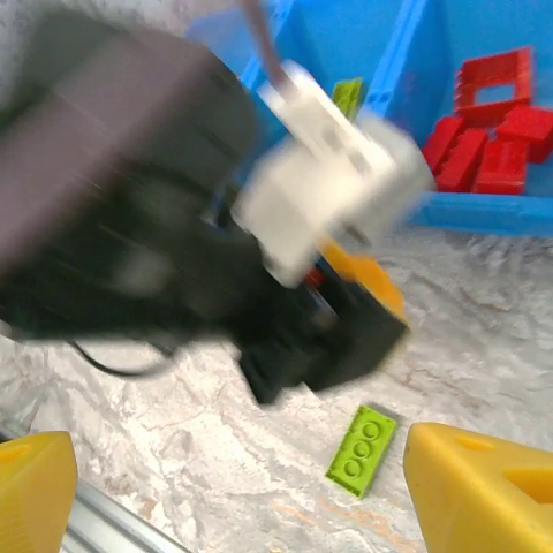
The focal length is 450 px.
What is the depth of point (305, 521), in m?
0.351
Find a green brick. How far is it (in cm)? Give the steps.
Position in the image: (360, 457)
Opposite edges: (344, 486), (381, 413)
Apparent span = √((381 - 344)² + (486 - 413)²) = 82 px
Actual span ≈ 6.2 cm
Distance = focal length × actual span / apparent span = 450 × 6.2 / 82 = 34.0 cm
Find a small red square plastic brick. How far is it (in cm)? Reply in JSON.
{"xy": [533, 126], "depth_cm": 37.3}
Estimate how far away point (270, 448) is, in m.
0.392
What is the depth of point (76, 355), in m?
0.565
